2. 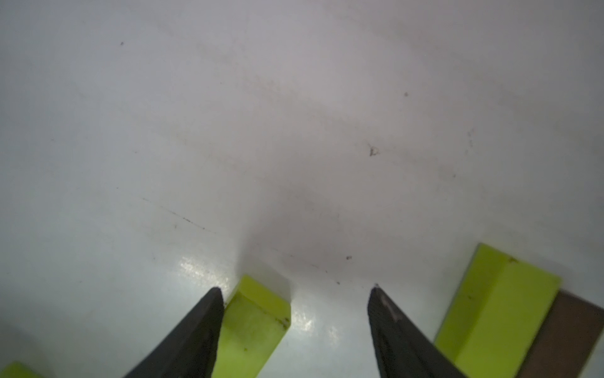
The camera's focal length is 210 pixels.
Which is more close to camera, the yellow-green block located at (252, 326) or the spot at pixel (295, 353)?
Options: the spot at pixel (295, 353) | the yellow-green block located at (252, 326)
the yellow-green block located at (252, 326)
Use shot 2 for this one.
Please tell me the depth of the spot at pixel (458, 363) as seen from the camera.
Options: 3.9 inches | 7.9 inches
3.9 inches
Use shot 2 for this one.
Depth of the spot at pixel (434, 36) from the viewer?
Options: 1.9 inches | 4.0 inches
4.0 inches
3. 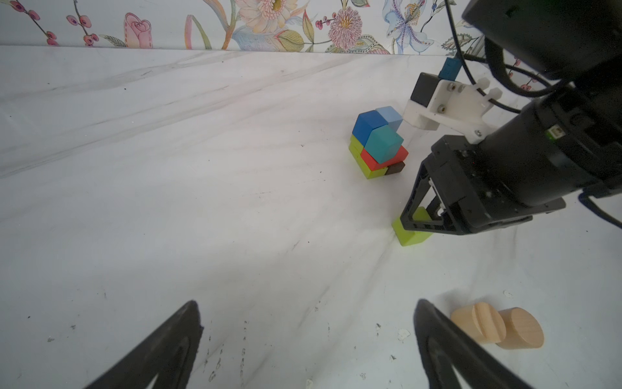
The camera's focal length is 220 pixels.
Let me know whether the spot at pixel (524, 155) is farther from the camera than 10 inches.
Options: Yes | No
No
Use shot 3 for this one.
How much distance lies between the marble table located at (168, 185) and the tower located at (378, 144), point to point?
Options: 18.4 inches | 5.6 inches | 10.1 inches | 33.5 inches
10.1 inches
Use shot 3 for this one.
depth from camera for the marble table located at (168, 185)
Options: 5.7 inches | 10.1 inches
10.1 inches
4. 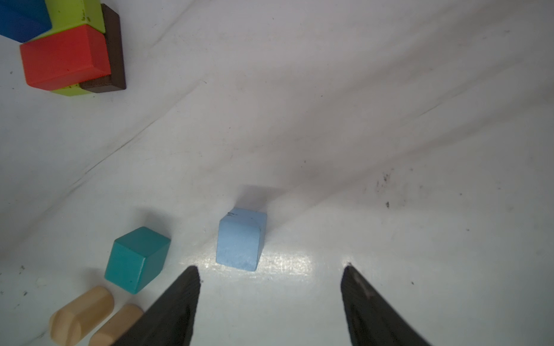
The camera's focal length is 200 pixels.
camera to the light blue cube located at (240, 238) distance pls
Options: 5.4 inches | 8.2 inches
5.4 inches
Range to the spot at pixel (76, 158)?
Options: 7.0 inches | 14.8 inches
7.0 inches
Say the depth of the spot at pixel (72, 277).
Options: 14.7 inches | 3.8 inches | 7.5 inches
7.5 inches
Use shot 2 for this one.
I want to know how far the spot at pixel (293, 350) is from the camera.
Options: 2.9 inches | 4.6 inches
4.6 inches
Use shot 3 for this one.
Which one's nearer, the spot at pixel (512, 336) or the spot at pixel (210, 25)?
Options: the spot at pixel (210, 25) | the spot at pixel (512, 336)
the spot at pixel (512, 336)
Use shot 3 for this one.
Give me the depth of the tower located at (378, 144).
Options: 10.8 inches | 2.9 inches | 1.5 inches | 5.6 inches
10.8 inches
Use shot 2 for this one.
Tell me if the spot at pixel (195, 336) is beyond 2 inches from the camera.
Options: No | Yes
Yes
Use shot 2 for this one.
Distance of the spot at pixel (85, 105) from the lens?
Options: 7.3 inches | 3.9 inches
3.9 inches
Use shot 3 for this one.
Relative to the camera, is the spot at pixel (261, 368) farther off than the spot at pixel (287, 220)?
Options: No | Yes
No
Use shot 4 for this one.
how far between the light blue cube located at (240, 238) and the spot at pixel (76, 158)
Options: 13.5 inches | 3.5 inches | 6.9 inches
6.9 inches
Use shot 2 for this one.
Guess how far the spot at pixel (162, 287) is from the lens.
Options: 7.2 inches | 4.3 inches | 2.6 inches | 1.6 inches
4.3 inches
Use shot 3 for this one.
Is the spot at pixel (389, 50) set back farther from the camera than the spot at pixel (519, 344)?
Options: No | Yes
Yes
